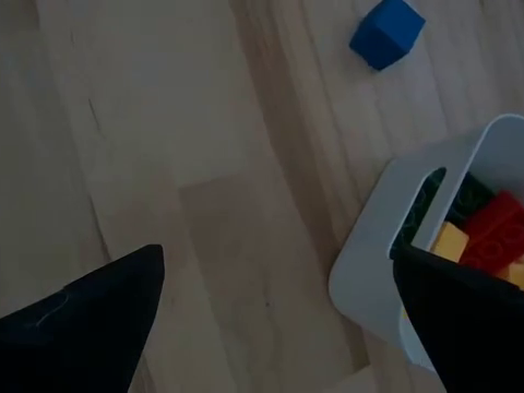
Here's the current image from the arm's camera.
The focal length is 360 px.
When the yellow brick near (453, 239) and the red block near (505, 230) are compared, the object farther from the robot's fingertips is the red block.
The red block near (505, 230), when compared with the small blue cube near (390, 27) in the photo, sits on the right.
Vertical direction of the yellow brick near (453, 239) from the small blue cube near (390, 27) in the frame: down
